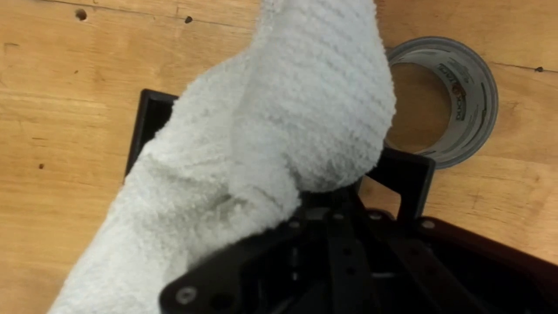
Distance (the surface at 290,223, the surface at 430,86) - 207 mm
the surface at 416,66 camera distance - 264 mm
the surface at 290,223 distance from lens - 120 mm
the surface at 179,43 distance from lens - 266 mm
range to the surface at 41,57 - 270 mm
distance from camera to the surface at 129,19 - 265 mm
